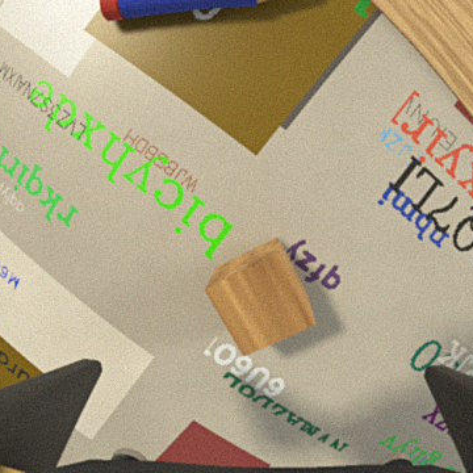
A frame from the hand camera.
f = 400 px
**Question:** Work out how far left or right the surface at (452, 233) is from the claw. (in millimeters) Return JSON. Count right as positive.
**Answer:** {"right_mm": 83}

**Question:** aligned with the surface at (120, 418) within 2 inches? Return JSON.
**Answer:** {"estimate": false}

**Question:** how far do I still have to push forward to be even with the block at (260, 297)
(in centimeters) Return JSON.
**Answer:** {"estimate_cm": 4}

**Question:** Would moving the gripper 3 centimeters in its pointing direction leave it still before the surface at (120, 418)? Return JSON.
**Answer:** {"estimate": true}

